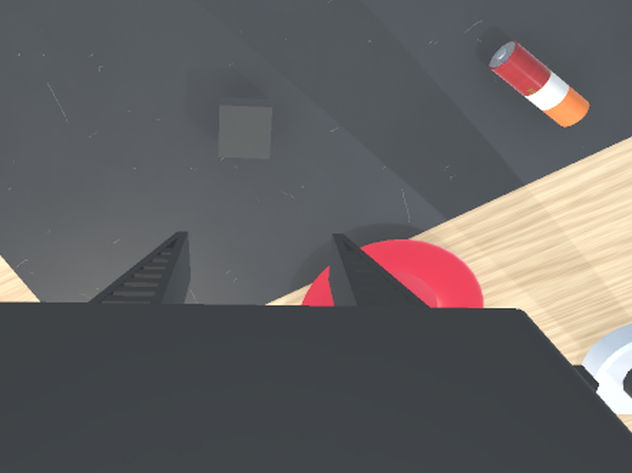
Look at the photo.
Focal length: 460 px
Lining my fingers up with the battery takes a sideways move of 180 mm right.
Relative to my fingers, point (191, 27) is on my left.
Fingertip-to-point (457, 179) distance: 255 mm.
